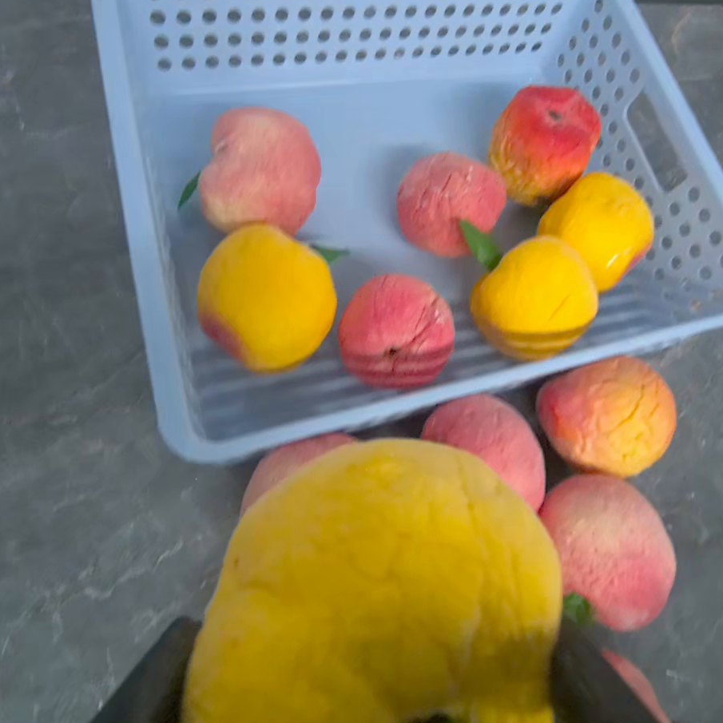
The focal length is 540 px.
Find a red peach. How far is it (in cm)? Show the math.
Pixel: (448, 192)
Endpoints: (403, 182), (494, 227)
Apparent span = sqrt((494 - 403)^2 + (227 - 182)^2) = 102 px
Actual span: about 6.0 cm
Distance = focal length * actual span / apparent span = 540 * 6.0 / 102 = 31.8 cm
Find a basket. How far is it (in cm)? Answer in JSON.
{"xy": [395, 52], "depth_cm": 38.4}
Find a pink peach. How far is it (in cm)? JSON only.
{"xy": [603, 521], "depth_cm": 25.6}
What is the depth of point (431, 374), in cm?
29.2
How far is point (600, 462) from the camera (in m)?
0.29
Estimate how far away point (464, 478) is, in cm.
8.8
